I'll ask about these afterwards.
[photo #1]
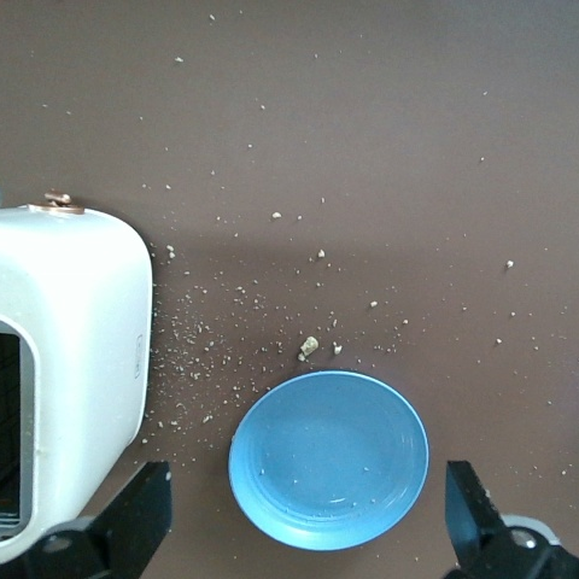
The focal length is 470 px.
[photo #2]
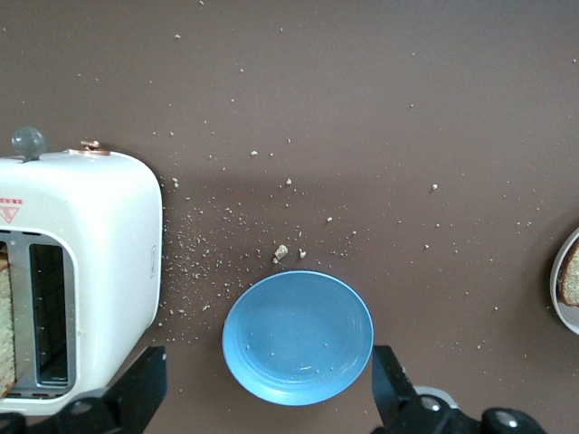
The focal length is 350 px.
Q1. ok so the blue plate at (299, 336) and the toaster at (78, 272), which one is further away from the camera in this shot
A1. blue plate

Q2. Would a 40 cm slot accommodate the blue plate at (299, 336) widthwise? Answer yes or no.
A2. yes

